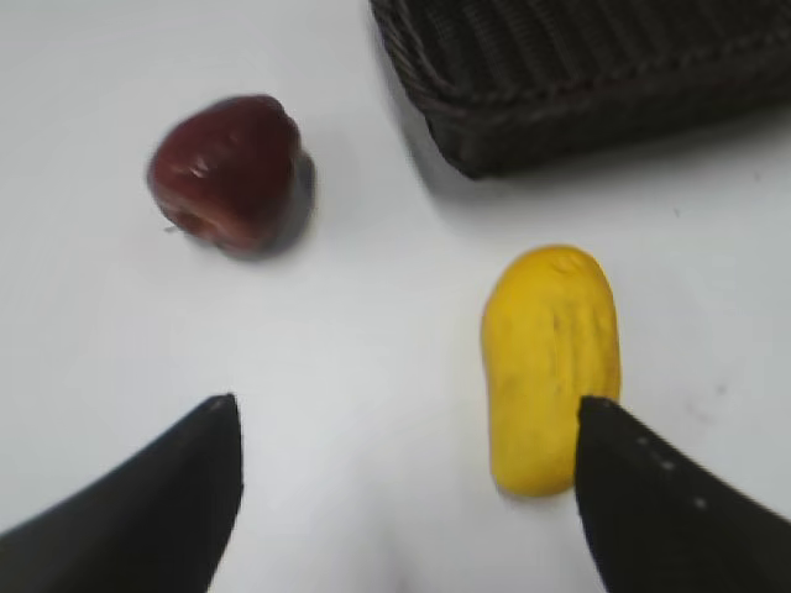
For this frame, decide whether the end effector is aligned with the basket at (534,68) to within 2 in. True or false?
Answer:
false
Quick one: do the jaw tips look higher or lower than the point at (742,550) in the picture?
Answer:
higher
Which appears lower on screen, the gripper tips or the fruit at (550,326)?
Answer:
the gripper tips
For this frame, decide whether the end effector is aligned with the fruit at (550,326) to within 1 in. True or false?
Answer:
false
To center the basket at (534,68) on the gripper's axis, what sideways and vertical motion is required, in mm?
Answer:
75 mm right and 63 mm up
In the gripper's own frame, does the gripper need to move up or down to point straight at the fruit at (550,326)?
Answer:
down
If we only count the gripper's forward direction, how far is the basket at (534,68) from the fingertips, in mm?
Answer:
275 mm
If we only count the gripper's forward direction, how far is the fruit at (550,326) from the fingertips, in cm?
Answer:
14.0 cm
